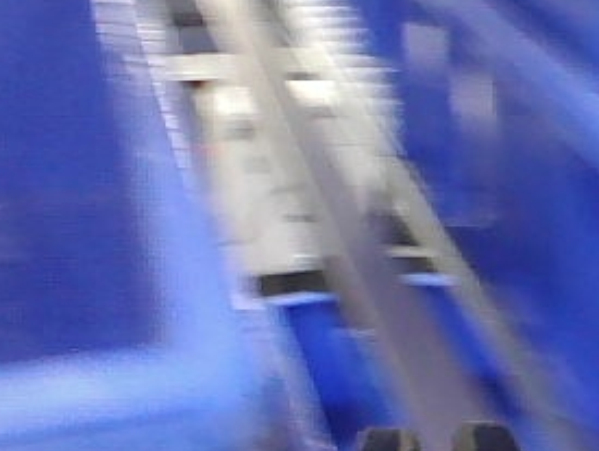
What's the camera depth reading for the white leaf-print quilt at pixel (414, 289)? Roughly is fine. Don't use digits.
no white leaf-print quilt in view
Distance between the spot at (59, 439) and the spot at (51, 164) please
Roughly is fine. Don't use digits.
forty-eight centimetres
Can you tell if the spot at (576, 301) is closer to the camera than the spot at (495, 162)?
yes
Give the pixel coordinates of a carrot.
carrot not found
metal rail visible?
yes
